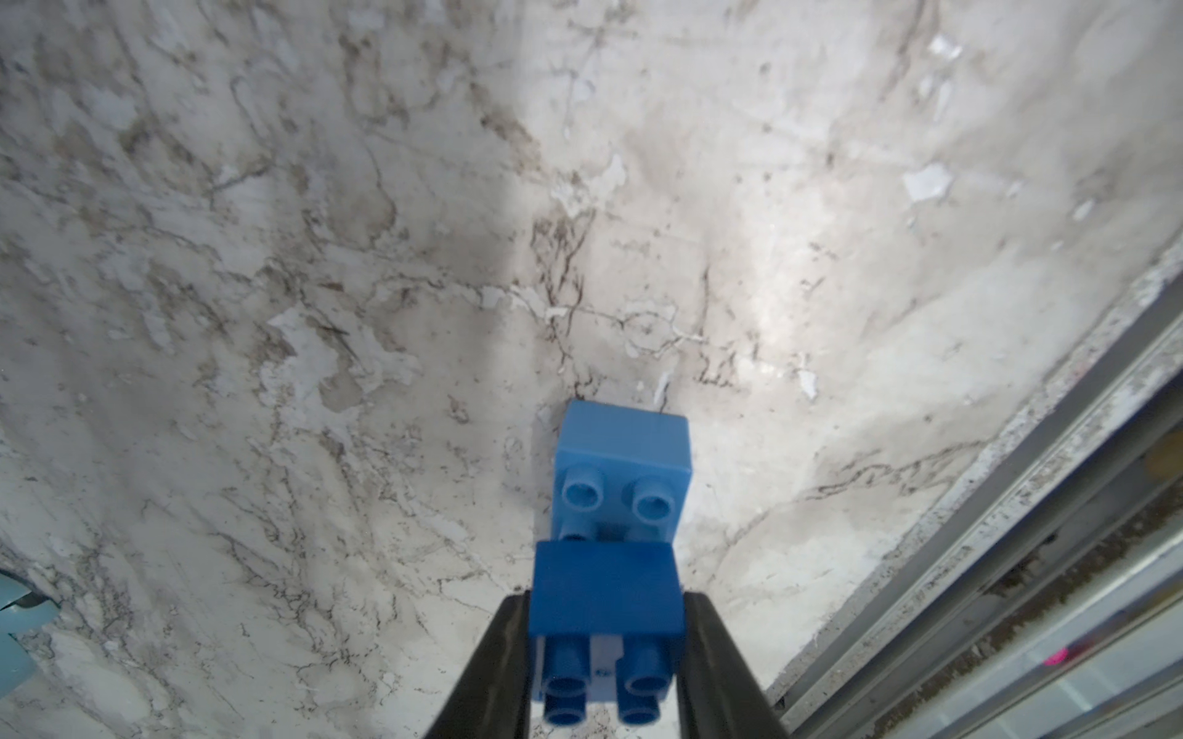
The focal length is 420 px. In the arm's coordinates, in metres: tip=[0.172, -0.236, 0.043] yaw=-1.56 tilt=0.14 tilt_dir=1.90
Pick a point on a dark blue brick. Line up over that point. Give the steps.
Dark blue brick: at (609, 575)
Spot straight below the gripper: (597, 611)
Offset right in the picture ≈ 0.003 m
Offset up in the picture ≈ 0.015 m
Picture right, in the arm's axes = (cos(yaw), sin(yaw)) = (cos(-1.56), sin(-1.56)) = (0.011, -1.000)
Picture up, in the arm's axes = (-sin(yaw), cos(yaw)) = (1.000, 0.011)
Move = offset right × picture right + offset up × picture up = 0.003 × (0.011, -1.000) + 0.015 × (1.000, 0.011) = (0.015, -0.003) m
Target = tip + move = (0.172, -0.236) + (0.015, -0.003) = (0.187, -0.239) m
Length of the move = √(0.015² + (-0.003)²) = 0.015 m
Lined up to begin with (within 0.02 m)? 0.015 < 0.02, so yes
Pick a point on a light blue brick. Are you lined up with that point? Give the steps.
Light blue brick: at (624, 462)
Spot straight below the gripper: (597, 611)
Offset right in the picture ≈ 0.004 m
Offset up in the picture ≈ 0.029 m
Picture right, in the arm's axes = (cos(yaw), sin(yaw)) = (cos(-1.56), sin(-1.56)) = (0.011, -1.000)
Picture up, in the arm's axes = (-sin(yaw), cos(yaw)) = (1.000, 0.011)
Move = offset right × picture right + offset up × picture up = 0.004 × (0.011, -1.000) + 0.029 × (1.000, 0.011) = (0.029, -0.004) m
Target = tip + move = (0.172, -0.236) + (0.029, -0.004) = (0.201, -0.240) m
Length of the move = √(0.029² + (-0.004)²) = 0.029 m
Lined up (within 0.02 m)? 0.029 ≥ 0.02, so no
